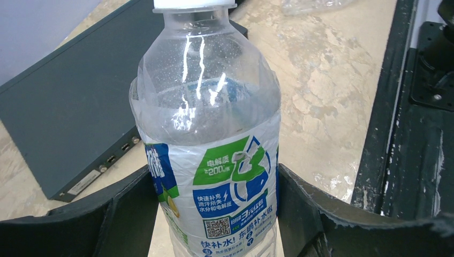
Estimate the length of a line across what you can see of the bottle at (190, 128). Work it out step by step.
Real size ≈ 5.8 cm
Edges: (137, 128), (279, 128)
Size in pixels = 279 - 137 = 142 px
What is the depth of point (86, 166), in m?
0.36
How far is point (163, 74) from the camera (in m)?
0.08
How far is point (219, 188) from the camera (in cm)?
8.9
